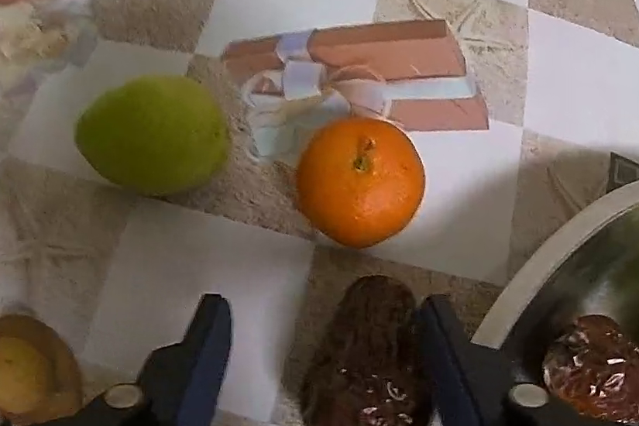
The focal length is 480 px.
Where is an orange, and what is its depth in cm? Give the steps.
Location: (359, 181)
Endpoints: (325, 236), (394, 125)
Size in pixels = √((394 - 325)² + (236 - 125)²) = 131 px
Physical size ≈ 3.9 cm
Depth = focal length · physical size / size in pixels = 480 · 3.9 / 131 = 14.3 cm
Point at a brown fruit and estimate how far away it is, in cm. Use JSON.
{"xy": [605, 368], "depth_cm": 11.4}
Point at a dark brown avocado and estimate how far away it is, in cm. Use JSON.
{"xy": [365, 376], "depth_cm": 11.4}
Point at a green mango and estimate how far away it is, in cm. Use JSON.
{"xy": [152, 133], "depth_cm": 13.3}
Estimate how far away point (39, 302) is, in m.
0.144
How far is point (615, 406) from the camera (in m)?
0.113
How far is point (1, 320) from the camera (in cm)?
14.0
